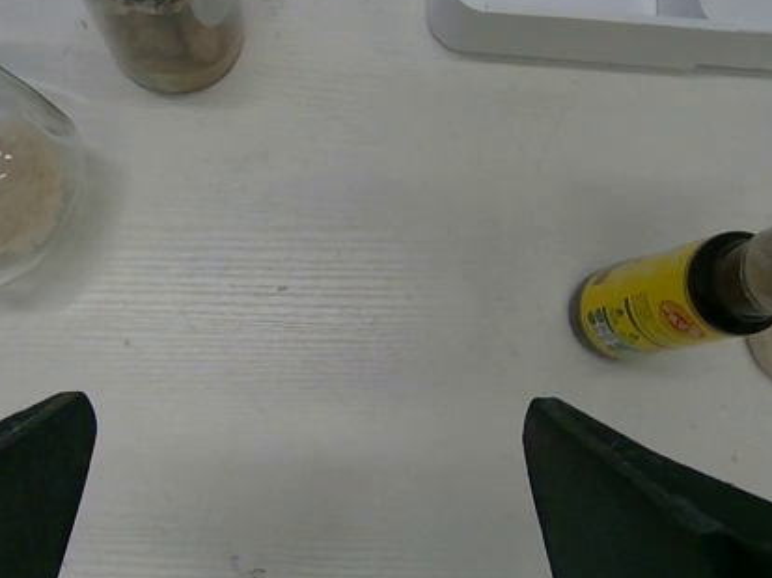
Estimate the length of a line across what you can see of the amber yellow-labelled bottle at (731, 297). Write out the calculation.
True size ≈ 3.5 cm
Edge pixels: (718, 236), (740, 336)
Apparent size = sqrt((740 - 718)^2 + (336 - 236)^2) = 102 px
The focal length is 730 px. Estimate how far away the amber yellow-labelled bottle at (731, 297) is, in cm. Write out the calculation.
Distance = focal length * true size / apparent size = 730 * 3.5 / 102 = 25.0 cm
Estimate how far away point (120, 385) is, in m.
0.327
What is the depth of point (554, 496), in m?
0.130
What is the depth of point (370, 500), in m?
0.331
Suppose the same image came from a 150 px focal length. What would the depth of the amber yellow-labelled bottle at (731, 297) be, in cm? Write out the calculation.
Distance = focal length * true size / apparent size = 150 * 3.5 / 102 = 5.1 cm
